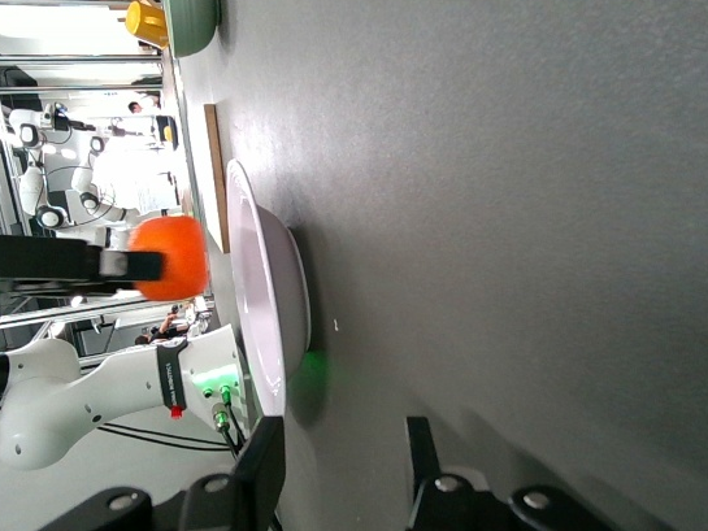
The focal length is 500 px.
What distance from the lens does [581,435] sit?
0.12 meters

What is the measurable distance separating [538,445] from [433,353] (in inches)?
2.41

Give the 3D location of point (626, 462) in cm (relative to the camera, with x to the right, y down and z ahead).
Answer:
(6.1, 4.4, 11.0)

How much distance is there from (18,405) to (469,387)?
2.653 feet

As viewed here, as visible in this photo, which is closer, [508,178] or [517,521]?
[517,521]

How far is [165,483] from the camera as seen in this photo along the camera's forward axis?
941 millimetres

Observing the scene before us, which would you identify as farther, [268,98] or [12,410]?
[12,410]

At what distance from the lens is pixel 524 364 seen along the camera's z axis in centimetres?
14.0

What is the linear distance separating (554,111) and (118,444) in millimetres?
1161

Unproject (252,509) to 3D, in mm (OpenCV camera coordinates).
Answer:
(-26, 64, 130)

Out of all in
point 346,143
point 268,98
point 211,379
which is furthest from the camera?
point 211,379

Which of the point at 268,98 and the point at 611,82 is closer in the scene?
the point at 611,82

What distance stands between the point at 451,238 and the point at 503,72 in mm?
56

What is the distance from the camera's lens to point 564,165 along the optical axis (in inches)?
4.56

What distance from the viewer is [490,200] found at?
14.5 centimetres

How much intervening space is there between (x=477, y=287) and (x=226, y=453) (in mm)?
980

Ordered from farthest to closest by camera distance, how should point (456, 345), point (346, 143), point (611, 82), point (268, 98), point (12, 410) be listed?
point (12, 410)
point (268, 98)
point (346, 143)
point (456, 345)
point (611, 82)

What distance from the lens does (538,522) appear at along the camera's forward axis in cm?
9.9

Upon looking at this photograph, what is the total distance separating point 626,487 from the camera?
11.1cm

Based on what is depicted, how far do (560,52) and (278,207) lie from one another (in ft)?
1.11

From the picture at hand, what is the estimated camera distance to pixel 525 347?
139 mm

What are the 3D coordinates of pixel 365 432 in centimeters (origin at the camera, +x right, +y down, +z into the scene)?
(0.7, 9.6, 28.7)

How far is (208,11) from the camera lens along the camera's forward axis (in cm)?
57.7
